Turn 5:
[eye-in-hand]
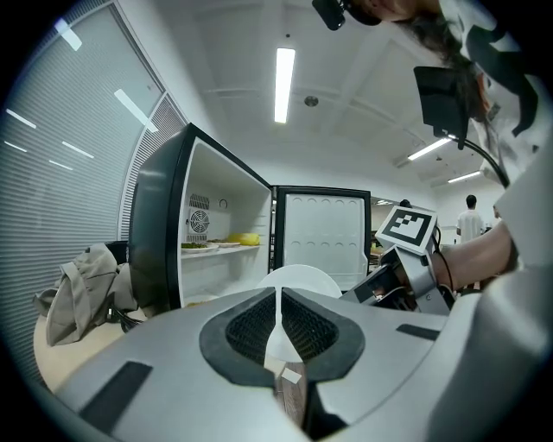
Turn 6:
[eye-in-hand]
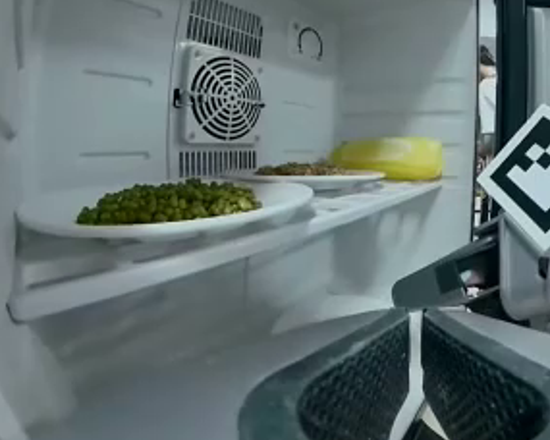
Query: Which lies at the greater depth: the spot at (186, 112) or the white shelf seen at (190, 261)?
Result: The spot at (186, 112).
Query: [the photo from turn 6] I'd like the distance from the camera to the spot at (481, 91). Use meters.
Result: 0.25 m.
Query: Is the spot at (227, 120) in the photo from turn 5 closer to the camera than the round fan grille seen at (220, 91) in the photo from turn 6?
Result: No.
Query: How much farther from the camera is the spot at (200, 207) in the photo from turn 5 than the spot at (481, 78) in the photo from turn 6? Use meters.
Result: 0.20 m.
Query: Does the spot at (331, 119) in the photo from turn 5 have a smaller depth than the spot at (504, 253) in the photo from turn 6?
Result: No.
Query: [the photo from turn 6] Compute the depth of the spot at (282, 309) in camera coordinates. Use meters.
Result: 0.39 m.
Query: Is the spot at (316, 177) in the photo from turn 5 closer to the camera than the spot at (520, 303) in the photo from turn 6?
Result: No.
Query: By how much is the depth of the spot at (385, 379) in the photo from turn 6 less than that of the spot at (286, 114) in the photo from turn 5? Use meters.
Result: 1.66 m.
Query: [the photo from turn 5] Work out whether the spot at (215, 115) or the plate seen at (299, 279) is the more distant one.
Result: The spot at (215, 115).
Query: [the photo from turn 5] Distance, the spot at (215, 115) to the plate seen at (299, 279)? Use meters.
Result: 3.12 m.
